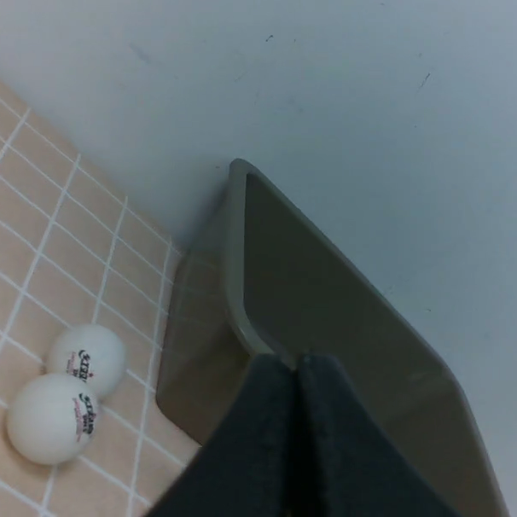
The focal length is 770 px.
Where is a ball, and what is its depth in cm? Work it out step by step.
Pixel: (55, 404)
Opposite edges: (20, 392), (86, 445)
Span in pixels = √((86 - 20)² + (445 - 392)²) = 85 px
Physical span ≈ 3.7 cm
Depth = focal length × physical span / span in pixels = 770 × 3.7 / 85 = 33.5 cm
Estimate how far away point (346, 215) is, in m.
0.62
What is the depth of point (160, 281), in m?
0.56
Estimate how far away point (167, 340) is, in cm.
49.4
